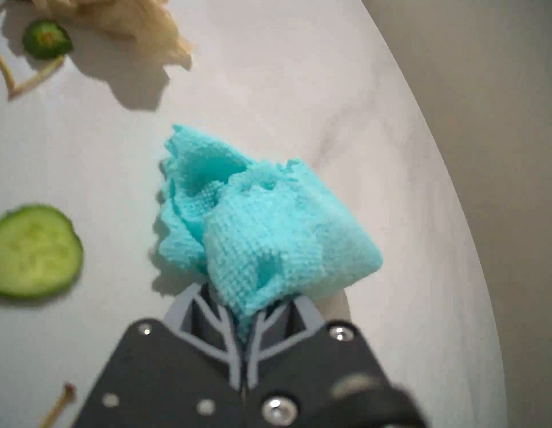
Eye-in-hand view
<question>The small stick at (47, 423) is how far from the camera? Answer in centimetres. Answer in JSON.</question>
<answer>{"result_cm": 6.0}</answer>
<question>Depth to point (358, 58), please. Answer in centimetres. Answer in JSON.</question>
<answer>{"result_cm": 38.8}</answer>
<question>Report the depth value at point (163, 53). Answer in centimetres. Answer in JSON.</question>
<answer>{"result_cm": 13.1}</answer>
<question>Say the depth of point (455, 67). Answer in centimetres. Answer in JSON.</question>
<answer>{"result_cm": 65.3}</answer>
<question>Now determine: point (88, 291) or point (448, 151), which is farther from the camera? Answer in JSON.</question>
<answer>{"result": "point (448, 151)"}</answer>
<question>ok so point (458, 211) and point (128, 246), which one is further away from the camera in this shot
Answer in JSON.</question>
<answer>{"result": "point (458, 211)"}</answer>
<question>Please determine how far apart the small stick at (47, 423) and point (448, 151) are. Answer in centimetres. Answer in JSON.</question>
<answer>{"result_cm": 86.1}</answer>
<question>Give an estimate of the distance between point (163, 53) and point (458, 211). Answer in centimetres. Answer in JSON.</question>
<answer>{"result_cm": 59.4}</answer>
